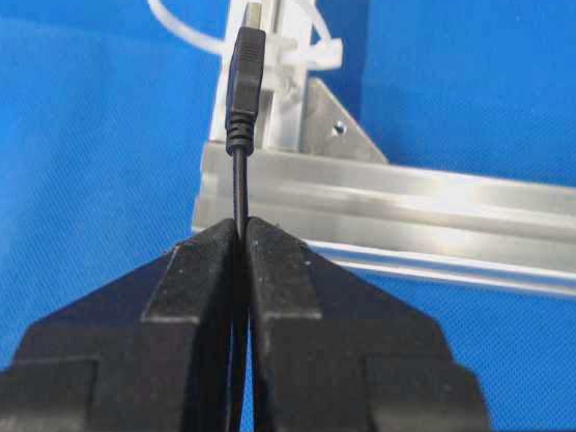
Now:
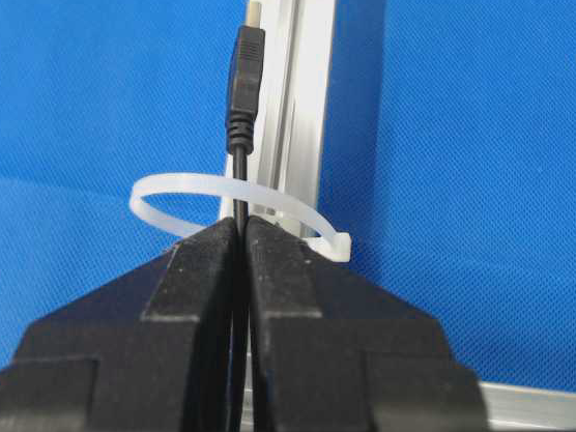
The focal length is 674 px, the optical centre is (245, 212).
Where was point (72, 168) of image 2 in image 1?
[93, 17]
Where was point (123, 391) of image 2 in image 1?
on the gripper
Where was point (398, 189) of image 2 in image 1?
[388, 35]
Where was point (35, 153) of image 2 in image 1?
[60, 4]
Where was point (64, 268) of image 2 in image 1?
[87, 100]
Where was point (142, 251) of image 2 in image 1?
[157, 86]
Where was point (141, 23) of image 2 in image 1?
out of view
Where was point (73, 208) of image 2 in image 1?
[94, 50]
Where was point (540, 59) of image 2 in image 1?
out of view
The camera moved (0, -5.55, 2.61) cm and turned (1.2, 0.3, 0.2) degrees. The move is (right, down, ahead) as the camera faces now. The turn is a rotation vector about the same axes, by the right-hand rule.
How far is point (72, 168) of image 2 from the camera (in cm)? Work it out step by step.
Same point in image 1: (93, 17)
Lens distortion: small
Corrected for the turn = (93, 17) rotated by (-1.2, -0.3, -0.2) degrees = (90, 33)
Disparity in y = 33 - 168 = -135 px
Pixels from centre = 33 - 212 = -179 px
Depth = (focal length · move down - pixels from centre · move ahead) / disparity = (674 · (-5.55) - (-179) · 2.61) / (-135) = (-3740.7 - (-467.19)) / (-135) = -3273.51 / (-135) = 24.2 cm
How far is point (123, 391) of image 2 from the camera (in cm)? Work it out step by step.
Same point in image 1: it moves with the camera, so can't triangulate
Depth by eye ≈ 6.9 cm
